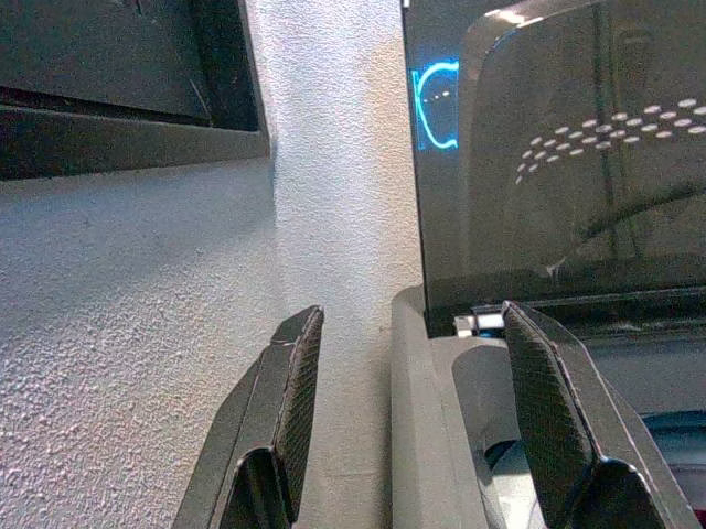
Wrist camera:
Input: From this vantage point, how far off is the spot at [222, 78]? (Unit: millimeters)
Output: 451 mm
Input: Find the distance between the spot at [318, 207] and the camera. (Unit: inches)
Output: 21.7 in
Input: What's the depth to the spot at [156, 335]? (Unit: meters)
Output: 0.272 m
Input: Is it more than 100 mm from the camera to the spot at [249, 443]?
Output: no
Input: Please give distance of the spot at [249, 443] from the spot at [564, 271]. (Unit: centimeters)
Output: 37.0 cm
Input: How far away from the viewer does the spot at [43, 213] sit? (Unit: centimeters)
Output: 19.3 cm
